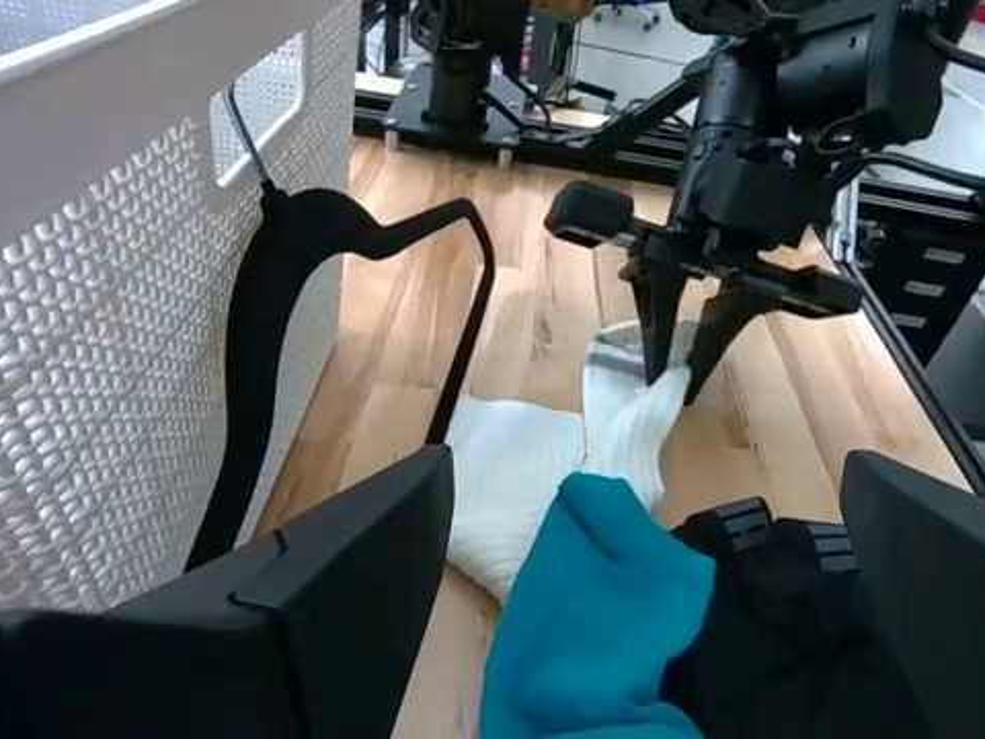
In end-effector coordinates, the vertical delta from the gripper's pointing axis to the white basket seen at (95, 216) is 0.040 m up.
To point straight at the small teal cloth seen at (610, 596), the robot's hand shifts in its camera picture down.
Along the gripper's own axes, the black cloth seen at (786, 670) is offset from the fingertips by 0.067 m to the right, 0.142 m down and 0.108 m forward.
In this image, the white basket seen at (95, 216) sits on the gripper's left.
